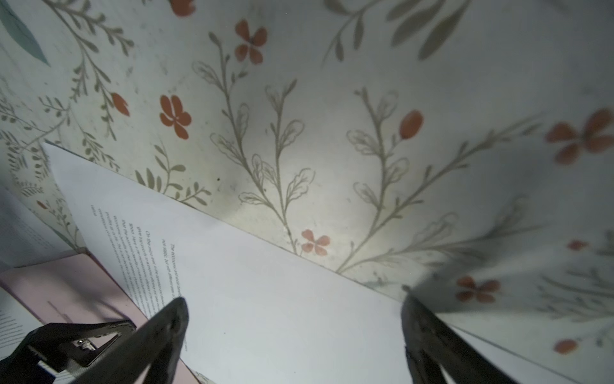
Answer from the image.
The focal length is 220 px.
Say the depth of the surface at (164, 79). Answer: 8.6 centimeters.
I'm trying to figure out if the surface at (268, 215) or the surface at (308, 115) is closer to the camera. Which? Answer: The surface at (308, 115).
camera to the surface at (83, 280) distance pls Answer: 21.6 centimeters.
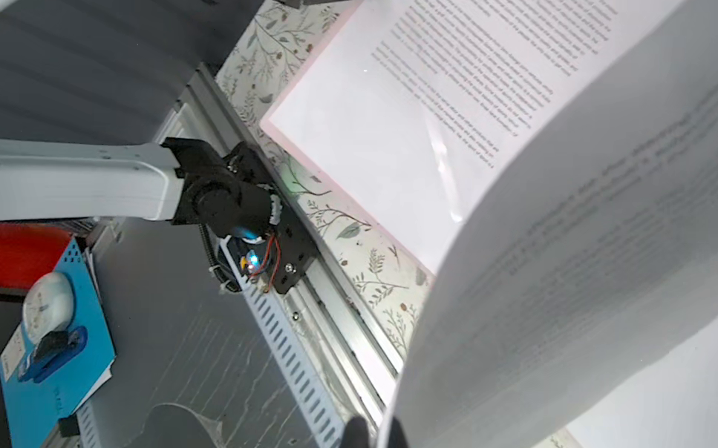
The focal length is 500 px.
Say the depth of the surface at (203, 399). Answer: 65.7 centimeters.
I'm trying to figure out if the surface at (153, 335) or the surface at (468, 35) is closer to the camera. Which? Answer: The surface at (468, 35).
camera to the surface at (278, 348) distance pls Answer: 59.4 centimeters.
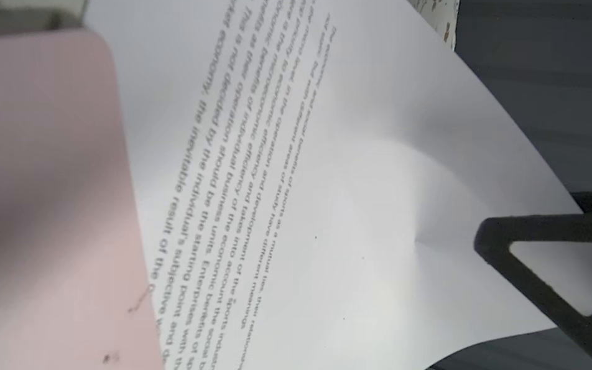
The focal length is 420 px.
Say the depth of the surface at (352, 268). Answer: 23.7 centimeters.
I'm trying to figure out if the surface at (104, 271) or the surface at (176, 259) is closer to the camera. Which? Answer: The surface at (104, 271).
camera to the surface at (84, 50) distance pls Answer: 7.9 centimeters.
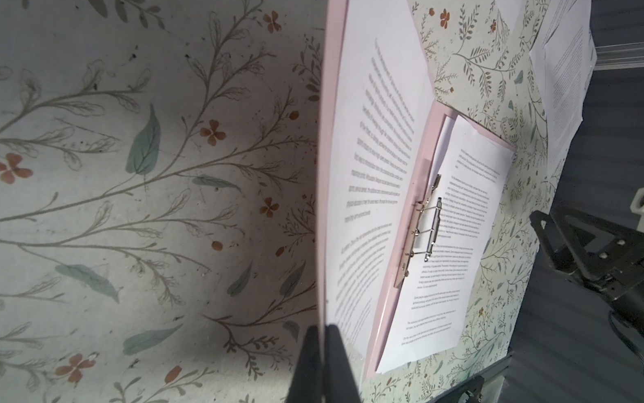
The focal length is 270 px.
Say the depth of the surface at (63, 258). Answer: 13.5 centimeters.
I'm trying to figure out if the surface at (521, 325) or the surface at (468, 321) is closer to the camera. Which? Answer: The surface at (468, 321).
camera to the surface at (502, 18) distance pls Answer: 33.5 centimeters.
